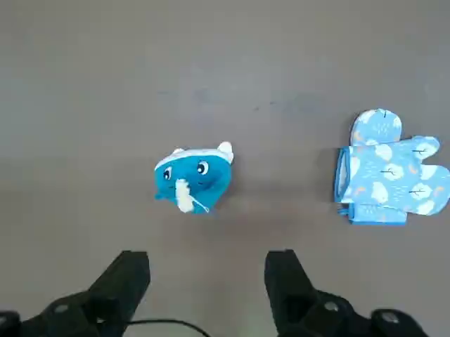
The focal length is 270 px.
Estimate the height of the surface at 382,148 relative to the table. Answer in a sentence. It's 27 millimetres up.
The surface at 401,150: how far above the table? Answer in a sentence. Its height is 32 millimetres.
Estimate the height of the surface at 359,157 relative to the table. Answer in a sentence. Its height is 29 millimetres.
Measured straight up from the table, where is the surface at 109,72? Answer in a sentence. Its height is 0 millimetres.
